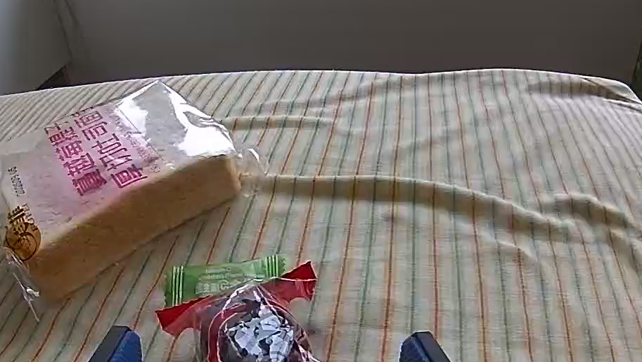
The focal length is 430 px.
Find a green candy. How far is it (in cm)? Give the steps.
Position in the image: (226, 275)
Edges: (163, 288), (285, 258)
Span in pixels = sqrt((285 - 163)^2 + (288 - 258)^2) = 126 px
True span ≈ 4.9 cm
Distance = focal length * true span / span in pixels = 430 * 4.9 / 126 = 16.7 cm
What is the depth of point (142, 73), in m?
0.779
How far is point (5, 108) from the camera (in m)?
0.327
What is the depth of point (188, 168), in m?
0.178
